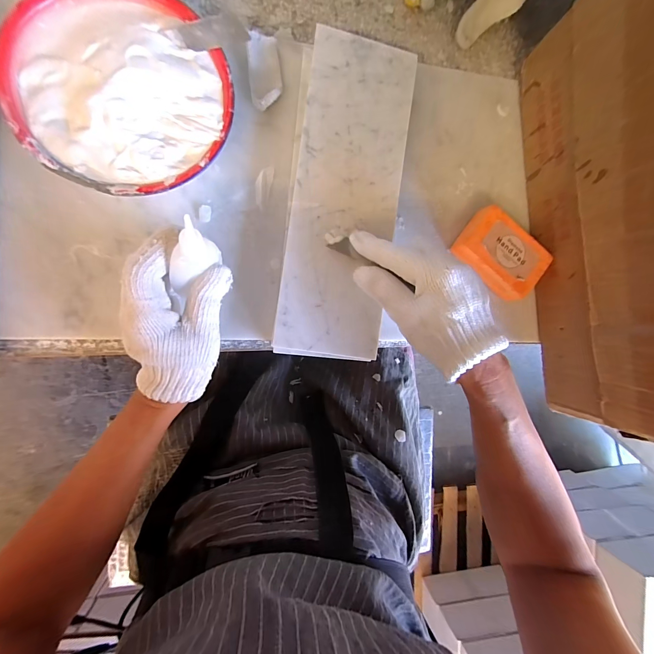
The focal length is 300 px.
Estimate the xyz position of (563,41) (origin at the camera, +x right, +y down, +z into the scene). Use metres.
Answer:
(0.229, -0.276, 0.292)

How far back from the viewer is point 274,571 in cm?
21.0

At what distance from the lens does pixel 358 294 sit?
29.4 centimetres

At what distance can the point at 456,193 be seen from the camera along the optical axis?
13.46 inches

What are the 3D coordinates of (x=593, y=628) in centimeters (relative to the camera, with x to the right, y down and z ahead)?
(18.5, 20.9, 21.0)

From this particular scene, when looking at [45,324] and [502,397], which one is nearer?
[502,397]

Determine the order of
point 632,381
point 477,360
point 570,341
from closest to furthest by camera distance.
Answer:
point 477,360, point 632,381, point 570,341

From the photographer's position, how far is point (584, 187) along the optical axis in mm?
281

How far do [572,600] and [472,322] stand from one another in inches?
8.68

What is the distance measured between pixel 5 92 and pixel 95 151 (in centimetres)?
7.0

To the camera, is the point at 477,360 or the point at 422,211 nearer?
the point at 477,360

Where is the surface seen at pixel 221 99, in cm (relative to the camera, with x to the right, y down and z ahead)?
(-8.8, -19.0, 25.3)

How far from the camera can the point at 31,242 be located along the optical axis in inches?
10.53

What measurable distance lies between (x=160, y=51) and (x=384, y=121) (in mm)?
198

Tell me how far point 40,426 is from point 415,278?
48.56 inches

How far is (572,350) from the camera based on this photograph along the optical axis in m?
0.319

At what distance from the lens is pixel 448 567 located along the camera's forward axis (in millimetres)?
1019

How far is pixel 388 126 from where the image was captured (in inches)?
11.68

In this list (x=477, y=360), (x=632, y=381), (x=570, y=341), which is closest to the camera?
(x=477, y=360)

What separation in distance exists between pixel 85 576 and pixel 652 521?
121.1cm

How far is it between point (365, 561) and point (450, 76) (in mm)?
511

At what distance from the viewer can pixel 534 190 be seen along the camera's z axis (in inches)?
13.59

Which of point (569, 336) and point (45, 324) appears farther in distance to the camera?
point (569, 336)
